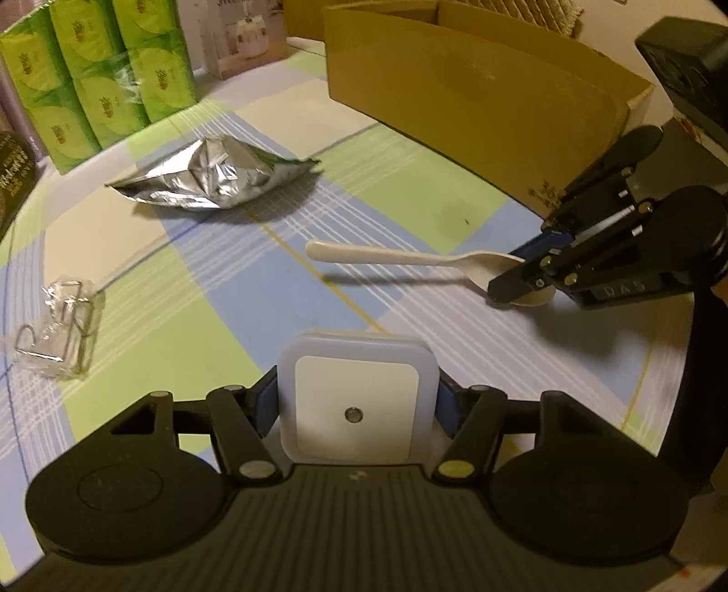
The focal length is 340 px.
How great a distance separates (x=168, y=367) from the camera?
19.1 cm

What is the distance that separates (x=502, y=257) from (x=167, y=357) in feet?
0.72

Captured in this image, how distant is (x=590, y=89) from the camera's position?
0.15m

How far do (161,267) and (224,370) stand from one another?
0.362ft

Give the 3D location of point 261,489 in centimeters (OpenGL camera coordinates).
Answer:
(-1.8, -3.7, -5.4)

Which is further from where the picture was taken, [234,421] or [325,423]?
[325,423]

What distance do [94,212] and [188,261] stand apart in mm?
170

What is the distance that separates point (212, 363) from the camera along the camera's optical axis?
0.634 ft

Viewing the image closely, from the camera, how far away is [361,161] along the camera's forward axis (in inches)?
11.99

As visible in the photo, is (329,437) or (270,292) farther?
(270,292)

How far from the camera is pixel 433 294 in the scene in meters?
0.22

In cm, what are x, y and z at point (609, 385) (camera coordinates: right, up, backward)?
(16.4, -6.2, -17.2)

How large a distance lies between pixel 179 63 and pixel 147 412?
18.61 inches

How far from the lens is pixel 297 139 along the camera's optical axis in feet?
1.08

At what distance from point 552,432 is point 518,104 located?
9.24 inches

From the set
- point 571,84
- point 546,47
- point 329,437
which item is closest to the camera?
point 329,437

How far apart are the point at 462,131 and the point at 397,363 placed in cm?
23.7

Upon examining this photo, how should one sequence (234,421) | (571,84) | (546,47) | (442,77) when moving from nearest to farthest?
(234,421) < (571,84) < (442,77) < (546,47)

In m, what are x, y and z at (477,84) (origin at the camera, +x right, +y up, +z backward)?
(0.095, 0.164, -0.222)

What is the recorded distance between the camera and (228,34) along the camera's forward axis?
0.40 m

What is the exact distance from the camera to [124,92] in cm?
32.0

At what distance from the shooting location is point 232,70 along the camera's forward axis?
0.45m

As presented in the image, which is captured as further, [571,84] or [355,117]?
[355,117]
